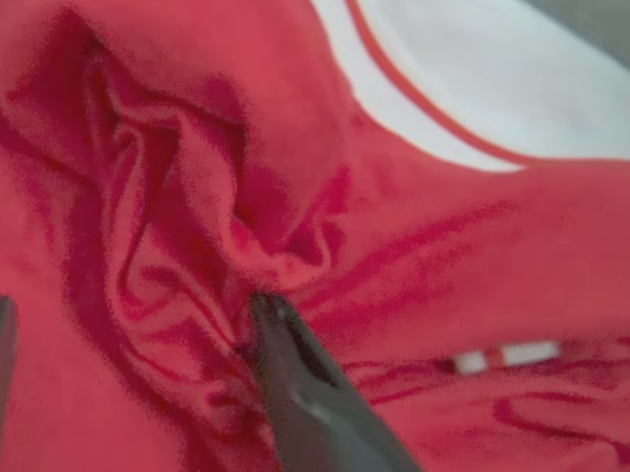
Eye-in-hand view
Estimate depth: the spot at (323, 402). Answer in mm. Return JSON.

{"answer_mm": 89}

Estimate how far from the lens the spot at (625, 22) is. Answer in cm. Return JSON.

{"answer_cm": 29.9}

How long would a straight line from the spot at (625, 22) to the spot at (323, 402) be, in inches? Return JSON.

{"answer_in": 10.8}

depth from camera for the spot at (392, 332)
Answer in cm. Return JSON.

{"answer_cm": 11.9}

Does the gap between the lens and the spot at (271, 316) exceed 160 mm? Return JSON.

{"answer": false}

